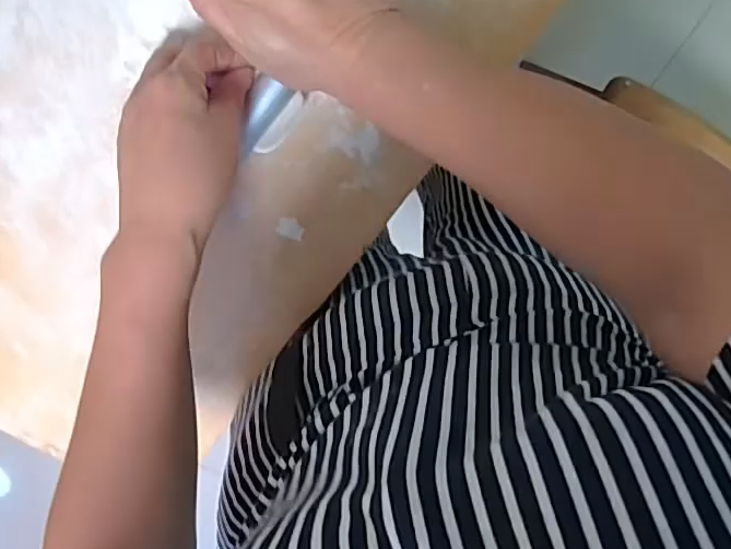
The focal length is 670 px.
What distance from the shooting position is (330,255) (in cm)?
47.9

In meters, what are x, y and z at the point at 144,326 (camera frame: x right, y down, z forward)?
(-0.108, 0.025, 0.316)

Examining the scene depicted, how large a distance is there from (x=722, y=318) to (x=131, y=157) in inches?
11.56

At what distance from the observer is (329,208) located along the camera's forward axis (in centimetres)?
46.6

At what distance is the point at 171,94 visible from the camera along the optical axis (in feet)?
1.107

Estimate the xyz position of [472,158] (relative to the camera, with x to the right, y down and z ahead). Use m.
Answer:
(0.054, -0.058, 0.331)

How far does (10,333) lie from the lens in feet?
1.574

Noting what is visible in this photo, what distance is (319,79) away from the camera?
369 millimetres

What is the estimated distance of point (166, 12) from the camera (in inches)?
15.66

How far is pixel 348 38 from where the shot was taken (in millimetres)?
352

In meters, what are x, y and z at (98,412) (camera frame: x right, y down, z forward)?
(-0.134, 0.068, 0.315)

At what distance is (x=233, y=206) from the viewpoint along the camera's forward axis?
1.516ft

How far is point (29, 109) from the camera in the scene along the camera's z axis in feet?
1.352
